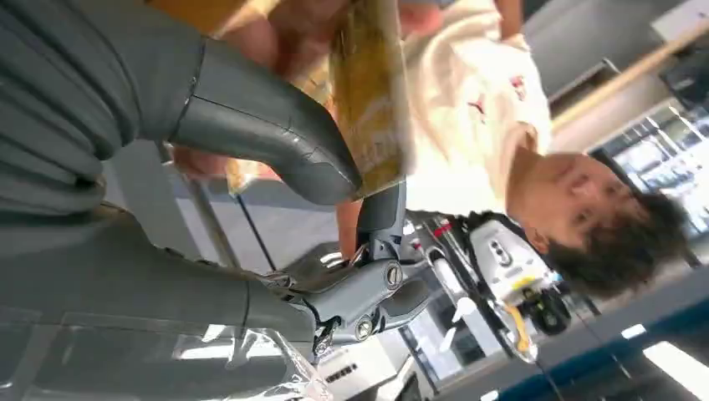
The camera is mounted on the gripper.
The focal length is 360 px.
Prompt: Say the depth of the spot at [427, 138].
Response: The depth is 65.6 centimeters.

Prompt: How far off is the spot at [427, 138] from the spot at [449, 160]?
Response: It's about 5.7 centimeters.

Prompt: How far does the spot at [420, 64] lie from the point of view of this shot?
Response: It's 66.0 centimeters away.

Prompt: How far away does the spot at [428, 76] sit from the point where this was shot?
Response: The depth is 66.4 centimeters.

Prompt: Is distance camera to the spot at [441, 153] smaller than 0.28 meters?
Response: Nope.

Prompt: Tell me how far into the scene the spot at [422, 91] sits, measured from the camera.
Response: 66.2 centimeters from the camera.

